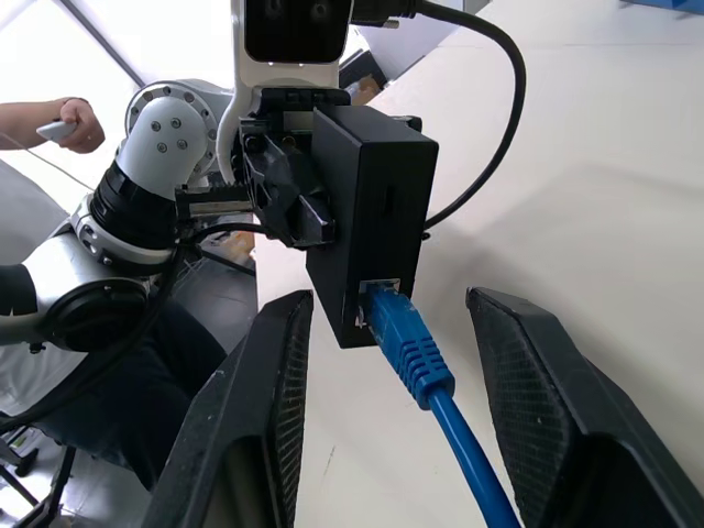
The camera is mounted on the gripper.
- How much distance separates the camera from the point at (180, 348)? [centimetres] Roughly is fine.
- Depth: 87 centimetres.
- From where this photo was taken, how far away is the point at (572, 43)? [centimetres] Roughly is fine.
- Somewhere near 40 centimetres.
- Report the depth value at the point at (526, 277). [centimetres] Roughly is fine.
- Around 24 centimetres.
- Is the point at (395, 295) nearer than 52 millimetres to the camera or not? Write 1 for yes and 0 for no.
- 0
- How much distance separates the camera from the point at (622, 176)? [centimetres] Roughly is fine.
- About 25 centimetres from the camera.
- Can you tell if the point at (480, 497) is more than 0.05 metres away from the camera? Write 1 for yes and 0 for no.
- 1
